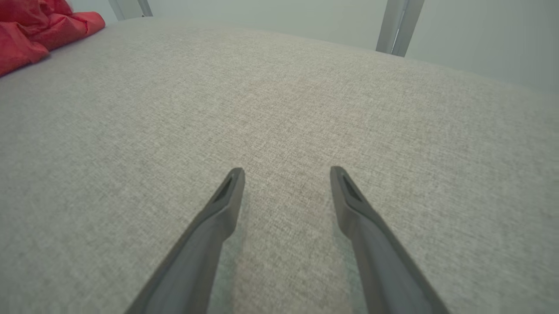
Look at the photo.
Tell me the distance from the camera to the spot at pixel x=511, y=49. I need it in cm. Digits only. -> 39.3
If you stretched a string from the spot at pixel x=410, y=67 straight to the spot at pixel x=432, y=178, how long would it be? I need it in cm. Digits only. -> 15.4
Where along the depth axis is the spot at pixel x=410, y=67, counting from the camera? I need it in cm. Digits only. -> 21.8
